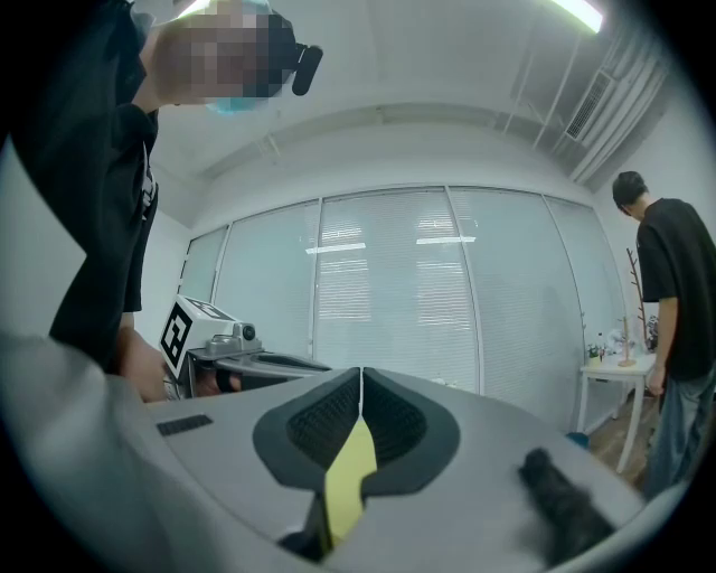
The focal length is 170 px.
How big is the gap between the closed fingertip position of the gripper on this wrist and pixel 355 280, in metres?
1.07

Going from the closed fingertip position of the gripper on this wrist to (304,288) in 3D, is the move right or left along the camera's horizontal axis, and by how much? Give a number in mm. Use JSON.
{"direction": "left", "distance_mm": 402}

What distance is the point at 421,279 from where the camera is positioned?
1103 millimetres

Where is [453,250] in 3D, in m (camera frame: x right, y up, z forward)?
(0.671, 0.252, 1.109)

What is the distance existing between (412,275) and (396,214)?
52.4cm

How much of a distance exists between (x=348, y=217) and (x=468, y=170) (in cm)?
124.7

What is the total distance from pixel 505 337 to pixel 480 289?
1.207 feet

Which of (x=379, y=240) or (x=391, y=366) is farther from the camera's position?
(x=379, y=240)

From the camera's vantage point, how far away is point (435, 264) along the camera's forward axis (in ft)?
3.64

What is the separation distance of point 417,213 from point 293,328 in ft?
4.22

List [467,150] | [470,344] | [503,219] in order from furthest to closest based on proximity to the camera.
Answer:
[467,150], [503,219], [470,344]

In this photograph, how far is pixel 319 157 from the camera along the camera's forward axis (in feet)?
5.29

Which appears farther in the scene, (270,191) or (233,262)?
(270,191)

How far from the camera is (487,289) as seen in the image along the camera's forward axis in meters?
0.99

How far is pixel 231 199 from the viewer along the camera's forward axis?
1.72 m

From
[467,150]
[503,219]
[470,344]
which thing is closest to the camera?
[470,344]

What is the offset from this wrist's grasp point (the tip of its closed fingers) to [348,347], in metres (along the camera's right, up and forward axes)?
(-0.069, -0.356, 0.961)

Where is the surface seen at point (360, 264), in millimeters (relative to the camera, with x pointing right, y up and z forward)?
(5, 148, 1203)

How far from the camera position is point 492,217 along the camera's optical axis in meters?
1.11

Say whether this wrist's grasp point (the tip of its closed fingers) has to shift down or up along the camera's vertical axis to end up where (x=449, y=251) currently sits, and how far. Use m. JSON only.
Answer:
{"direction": "up", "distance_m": 0.296}

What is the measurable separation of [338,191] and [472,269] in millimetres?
1265

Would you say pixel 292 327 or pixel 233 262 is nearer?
pixel 292 327

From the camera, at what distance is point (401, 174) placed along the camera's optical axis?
1355mm

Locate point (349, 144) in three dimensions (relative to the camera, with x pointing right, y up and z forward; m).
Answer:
(-0.120, 1.597, 1.595)

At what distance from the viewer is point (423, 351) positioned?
98.4 centimetres

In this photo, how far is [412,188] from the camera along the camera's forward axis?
130.1cm

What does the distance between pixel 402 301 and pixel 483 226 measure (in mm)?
893
